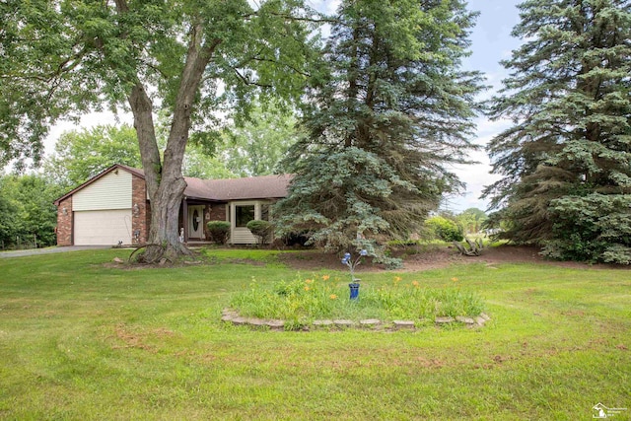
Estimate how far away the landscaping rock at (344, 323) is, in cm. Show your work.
Endpoints: (333, 322), (354, 323)
Real size ~ 25.1 cm
Apparent size = sqrt((354 - 333)**2 + (323 - 322)**2) = 21 px
Focal length ~ 370 px
Depth = focal length * real size / apparent size = 370 * 25.1 / 21 = 442.2 cm
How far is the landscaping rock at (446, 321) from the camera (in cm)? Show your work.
Endpoints: (434, 320), (455, 320)
Real size ~ 25.2 cm
Apparent size = 455 - 434 = 21 px
Depth = focal length * real size / apparent size = 370 * 25.2 / 21 = 444.0 cm
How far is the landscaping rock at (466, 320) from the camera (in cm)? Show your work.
Endpoints: (455, 318), (475, 322)
Real size ~ 23.8 cm
Apparent size = sqrt((475 - 455)**2 + (322 - 318)**2) = 20 px
Depth = focal length * real size / apparent size = 370 * 23.8 / 20 = 440.3 cm
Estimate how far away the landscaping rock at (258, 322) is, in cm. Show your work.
Endpoints: (249, 322), (266, 323)
Real size ~ 20.6 cm
Apparent size = sqrt((266 - 249)**2 + (323 - 322)**2) = 17 px
Depth = focal length * real size / apparent size = 370 * 20.6 / 17 = 448.4 cm
